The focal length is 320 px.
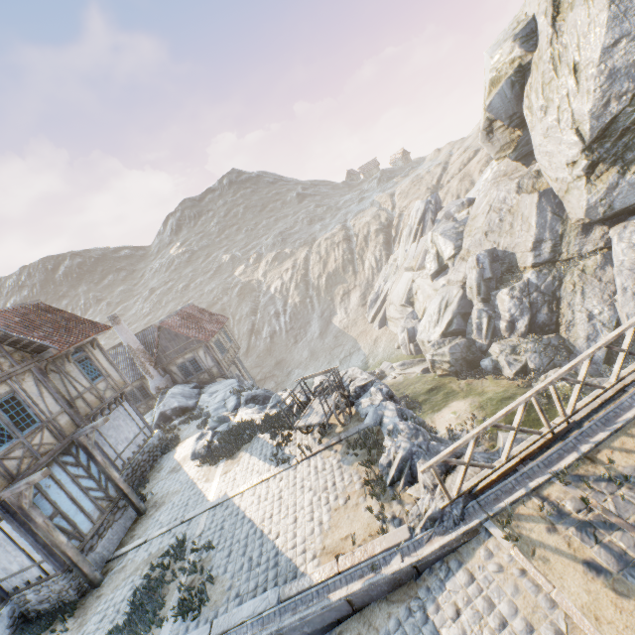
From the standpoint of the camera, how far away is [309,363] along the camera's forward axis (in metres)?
42.9

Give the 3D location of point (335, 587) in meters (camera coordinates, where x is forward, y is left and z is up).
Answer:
(6.25, -0.36, -5.32)

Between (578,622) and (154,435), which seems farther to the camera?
(154,435)

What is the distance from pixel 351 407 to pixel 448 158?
210ft

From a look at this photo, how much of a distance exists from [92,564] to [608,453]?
48.0 ft

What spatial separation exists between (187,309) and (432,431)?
22382 mm

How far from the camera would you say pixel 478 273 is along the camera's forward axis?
25.1m

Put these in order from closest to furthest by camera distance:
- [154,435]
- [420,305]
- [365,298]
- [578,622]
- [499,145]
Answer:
[578,622] < [154,435] < [499,145] < [420,305] < [365,298]

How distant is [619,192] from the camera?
1675 centimetres

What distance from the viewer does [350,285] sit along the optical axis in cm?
5066

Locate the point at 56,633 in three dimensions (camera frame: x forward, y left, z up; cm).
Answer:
(902, 742, -897)

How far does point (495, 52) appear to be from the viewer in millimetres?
22844

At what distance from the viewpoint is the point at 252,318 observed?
5694cm

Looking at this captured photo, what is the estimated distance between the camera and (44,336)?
1409 cm

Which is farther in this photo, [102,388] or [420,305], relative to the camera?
[420,305]

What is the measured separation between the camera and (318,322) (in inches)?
1912

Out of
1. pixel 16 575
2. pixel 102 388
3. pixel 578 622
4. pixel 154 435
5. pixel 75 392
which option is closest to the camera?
pixel 578 622

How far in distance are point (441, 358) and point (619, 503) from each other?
67.8 feet

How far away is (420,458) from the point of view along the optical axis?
7758mm

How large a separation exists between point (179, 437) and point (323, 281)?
3989 cm

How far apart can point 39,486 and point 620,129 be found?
2859 cm

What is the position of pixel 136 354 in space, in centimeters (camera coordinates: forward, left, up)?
(2369, 1351, -278)

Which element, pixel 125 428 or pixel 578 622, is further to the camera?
pixel 125 428
